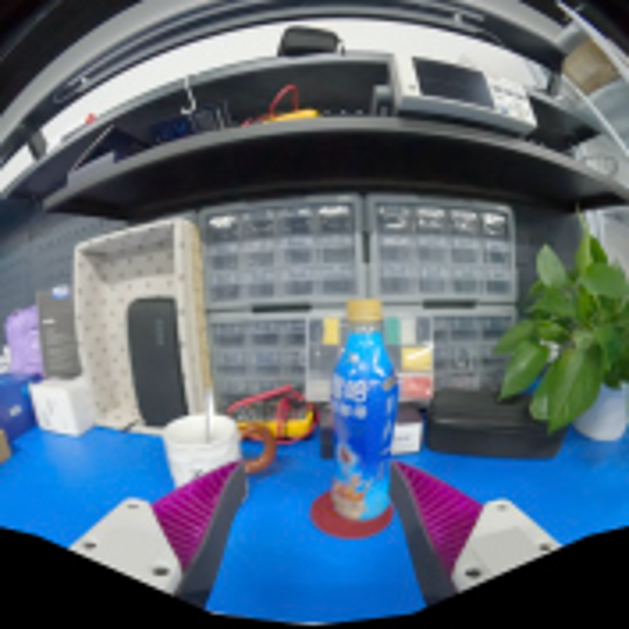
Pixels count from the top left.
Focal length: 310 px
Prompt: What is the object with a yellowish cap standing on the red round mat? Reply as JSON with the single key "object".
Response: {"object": "bottle"}

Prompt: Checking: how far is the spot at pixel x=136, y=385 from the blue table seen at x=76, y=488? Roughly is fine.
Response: 219 mm

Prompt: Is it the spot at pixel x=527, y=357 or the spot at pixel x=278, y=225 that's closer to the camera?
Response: the spot at pixel x=527, y=357

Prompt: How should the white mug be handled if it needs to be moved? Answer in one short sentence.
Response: Keep it upright and move it gently, so the thin stick standing in it doesn't tip out.

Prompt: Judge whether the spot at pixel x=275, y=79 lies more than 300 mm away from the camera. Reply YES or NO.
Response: YES

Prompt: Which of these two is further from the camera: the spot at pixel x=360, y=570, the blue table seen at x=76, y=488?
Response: the blue table seen at x=76, y=488

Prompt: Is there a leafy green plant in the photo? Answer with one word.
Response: Yes

